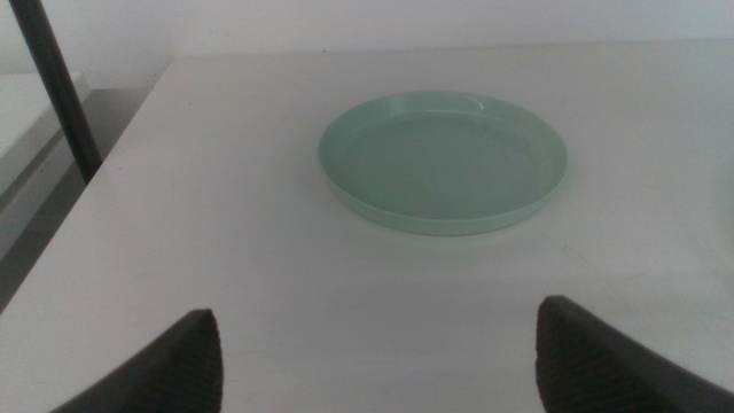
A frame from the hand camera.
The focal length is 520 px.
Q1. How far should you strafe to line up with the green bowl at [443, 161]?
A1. Estimate: 5.7 cm right.

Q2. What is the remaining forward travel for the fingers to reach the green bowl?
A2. Estimated 29.9 cm.

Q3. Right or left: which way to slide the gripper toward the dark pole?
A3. From what I can see, left.

